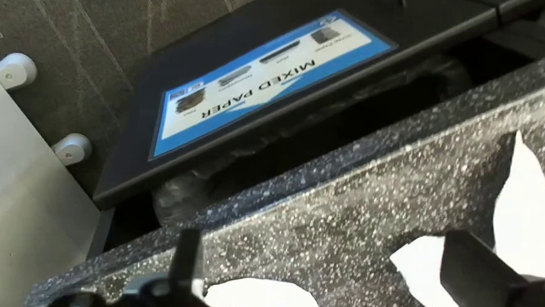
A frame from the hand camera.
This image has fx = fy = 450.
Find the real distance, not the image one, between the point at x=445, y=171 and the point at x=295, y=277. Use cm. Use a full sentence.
The distance of the point at x=445, y=171 from the point at x=295, y=277 is about 13.0 centimetres.

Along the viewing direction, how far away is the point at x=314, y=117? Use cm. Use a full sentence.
The camera sees the point at x=314, y=117 at a depth of 48.0 centimetres.

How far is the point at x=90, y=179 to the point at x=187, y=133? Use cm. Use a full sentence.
Going straight from the point at x=90, y=179 to the point at x=187, y=133 covers 81.0 centimetres.

